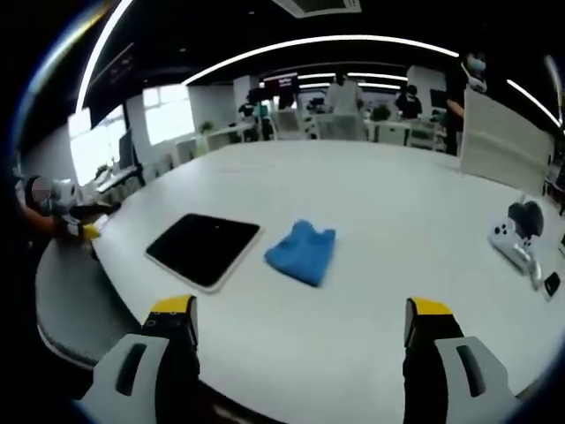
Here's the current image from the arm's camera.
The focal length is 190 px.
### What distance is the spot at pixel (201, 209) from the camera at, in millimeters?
443mm

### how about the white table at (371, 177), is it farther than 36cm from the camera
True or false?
True

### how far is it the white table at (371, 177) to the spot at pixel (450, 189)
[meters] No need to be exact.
0.28m

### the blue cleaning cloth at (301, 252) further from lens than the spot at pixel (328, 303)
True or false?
True

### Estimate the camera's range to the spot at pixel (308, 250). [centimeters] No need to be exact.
27cm

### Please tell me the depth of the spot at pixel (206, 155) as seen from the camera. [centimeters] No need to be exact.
111cm

